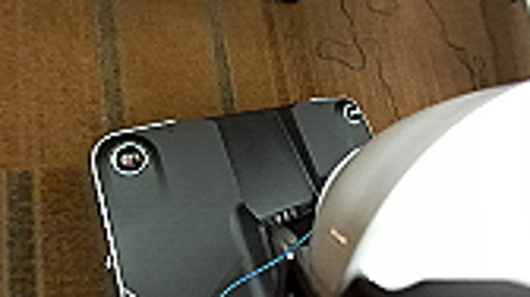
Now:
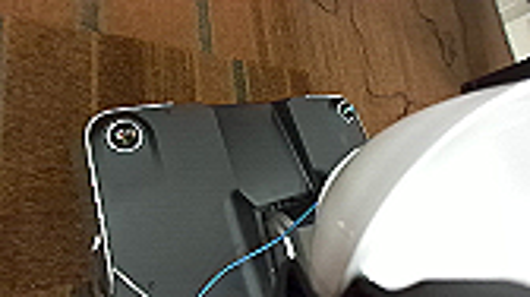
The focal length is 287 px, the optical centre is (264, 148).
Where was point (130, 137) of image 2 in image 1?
[136, 159]
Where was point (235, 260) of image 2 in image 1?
[242, 276]
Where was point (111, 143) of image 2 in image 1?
[118, 168]
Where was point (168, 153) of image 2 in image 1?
[173, 172]
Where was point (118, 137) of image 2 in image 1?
[124, 161]
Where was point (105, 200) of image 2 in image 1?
[114, 225]
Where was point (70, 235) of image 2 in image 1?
[85, 247]
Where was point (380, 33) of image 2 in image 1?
[388, 19]
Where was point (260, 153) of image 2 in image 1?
[264, 162]
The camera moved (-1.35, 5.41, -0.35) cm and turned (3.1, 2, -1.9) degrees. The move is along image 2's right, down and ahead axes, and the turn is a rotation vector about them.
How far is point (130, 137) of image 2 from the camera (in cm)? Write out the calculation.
Match in image 1: (136, 159)
Lens distortion: small
Corrected for the turn = (136, 159) rotated by (-3.1, -2, 1.9) degrees = (123, 170)
Shift in y = 170 − 137 = 33 px
Pixels from centre = 170 − 148 = 22 px
Depth = (focal length × move down − pixels from centre × move ahead) ÷ shift = (287 × 5.41 − 22 × (-0.35)) ÷ 33 = (1552.67 − (-7.7)) ÷ 33 = 1560.37 ÷ 33 = 47.3 cm
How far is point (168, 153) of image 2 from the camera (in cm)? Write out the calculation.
Match in image 1: (173, 172)
Lens distortion: small
Corrected for the turn = (173, 172) rotated by (-3.1, -2, 1.9) degrees = (160, 185)
Shift in y = 185 − 153 = 32 px
Pixels from centre = 185 − 148 = 37 px
Depth = (focal length × move down − pixels from centre × move ahead) ÷ shift = (287 × 5.41 − 37 × (-0.35)) ÷ 32 = (1552.67 − (-12.95)) ÷ 32 = 1565.62 ÷ 32 = 48.9 cm
